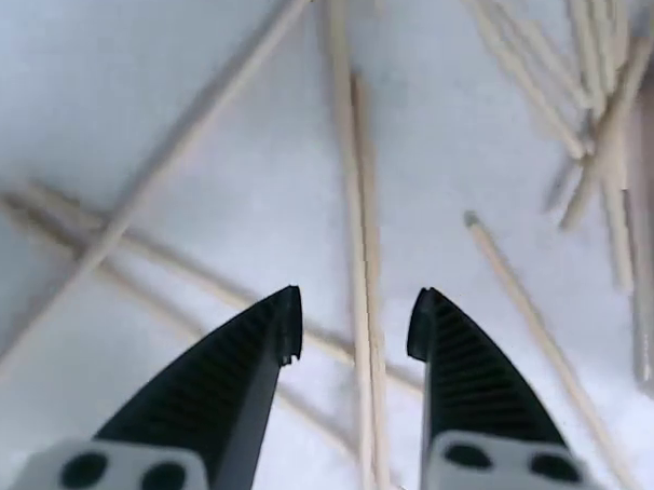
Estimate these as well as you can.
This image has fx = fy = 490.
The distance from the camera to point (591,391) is 21.4 cm.
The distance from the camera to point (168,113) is 16.5 cm.
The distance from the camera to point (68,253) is 16.7 cm.
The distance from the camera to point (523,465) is 7.6 cm.
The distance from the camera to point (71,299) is 17.1 cm.
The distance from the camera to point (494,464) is 7.6 cm.
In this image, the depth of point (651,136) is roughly 18.1 cm.
